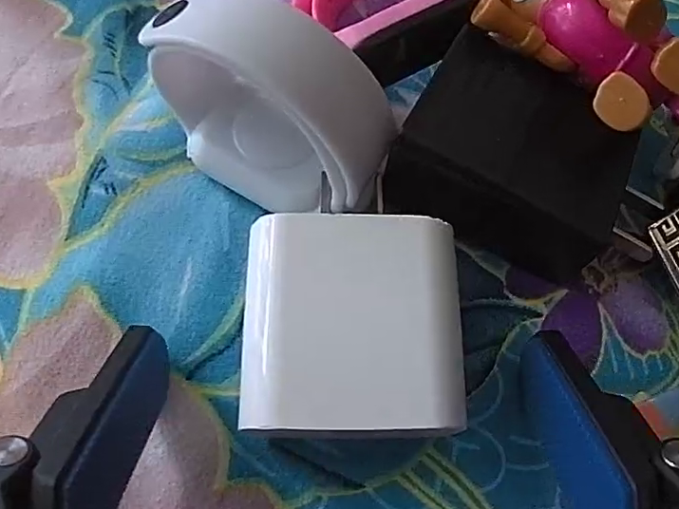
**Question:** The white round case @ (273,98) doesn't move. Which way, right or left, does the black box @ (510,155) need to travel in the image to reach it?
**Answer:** left

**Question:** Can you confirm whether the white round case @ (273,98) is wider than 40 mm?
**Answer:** yes

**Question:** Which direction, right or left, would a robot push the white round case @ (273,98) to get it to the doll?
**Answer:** right

